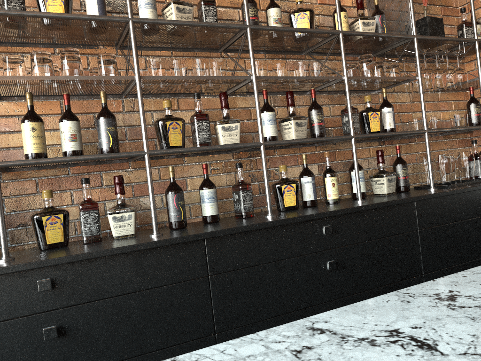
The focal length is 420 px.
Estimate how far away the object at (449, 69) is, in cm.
271.5
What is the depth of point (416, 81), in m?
2.775
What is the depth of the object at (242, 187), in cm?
213.7
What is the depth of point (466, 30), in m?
2.902
